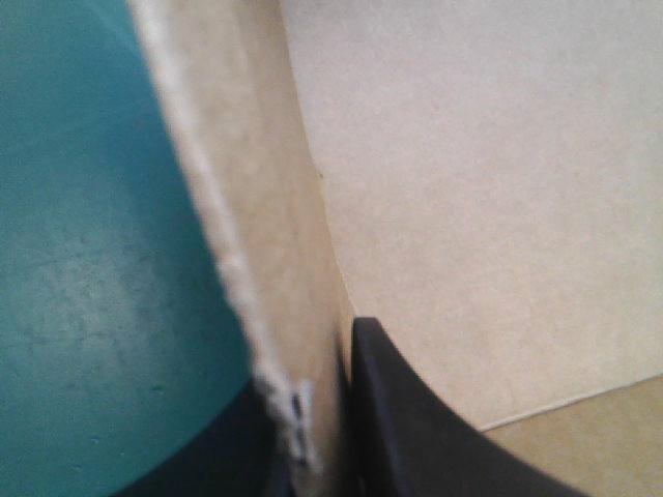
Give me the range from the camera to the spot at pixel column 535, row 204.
It's 17.3cm away.
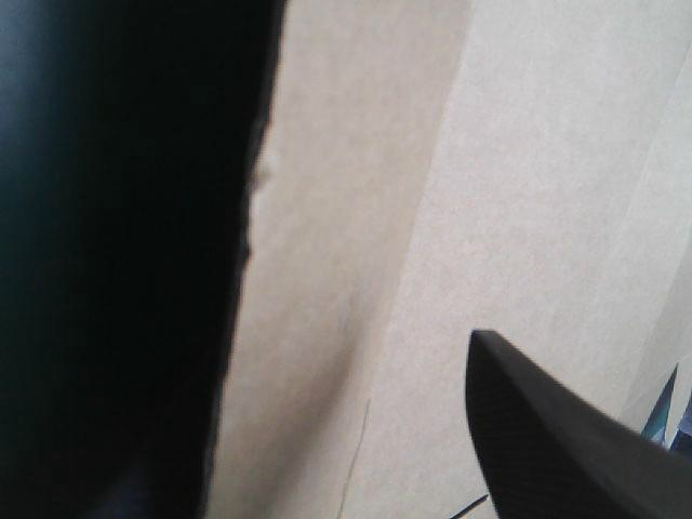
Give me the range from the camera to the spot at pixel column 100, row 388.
It's 10.6cm away.
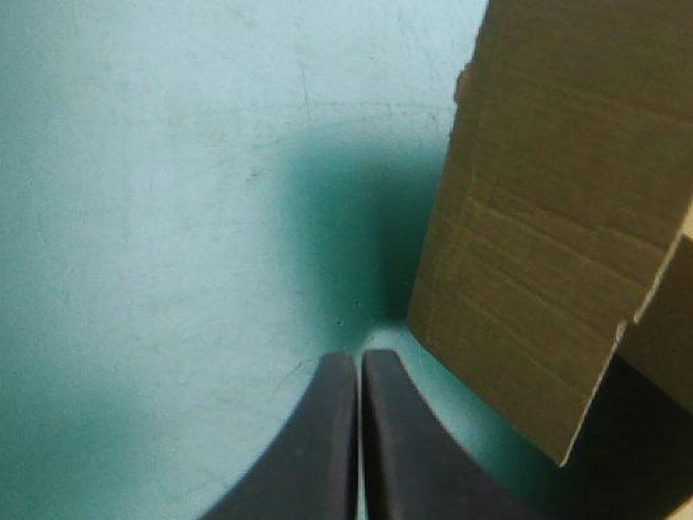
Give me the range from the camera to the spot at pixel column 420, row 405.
It's 9.5cm away.
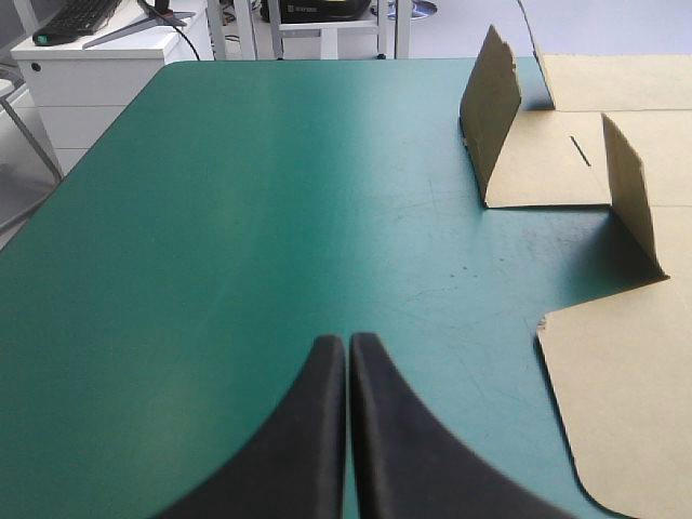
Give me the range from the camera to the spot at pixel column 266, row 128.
It's 58.6cm away.
